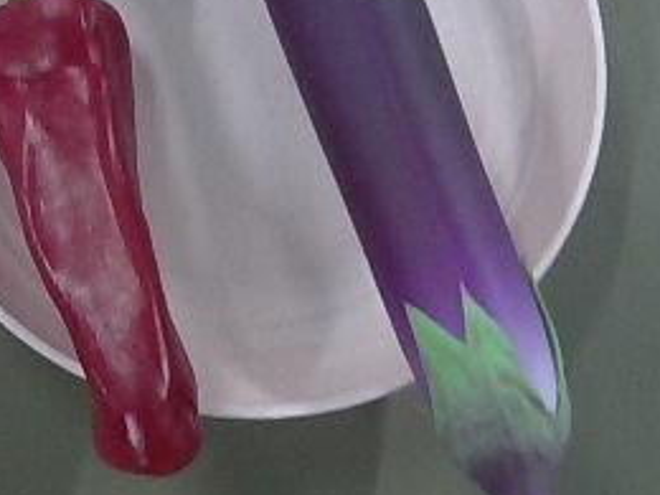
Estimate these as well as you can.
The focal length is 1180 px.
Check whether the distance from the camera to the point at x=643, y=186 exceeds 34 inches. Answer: Nope.
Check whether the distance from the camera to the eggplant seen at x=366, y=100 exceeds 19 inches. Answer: Nope.
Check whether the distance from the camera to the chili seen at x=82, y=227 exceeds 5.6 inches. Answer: Yep.
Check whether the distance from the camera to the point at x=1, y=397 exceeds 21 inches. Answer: Nope.
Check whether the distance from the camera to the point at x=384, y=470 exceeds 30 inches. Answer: Nope.
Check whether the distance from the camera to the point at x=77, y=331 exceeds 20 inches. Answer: Nope.
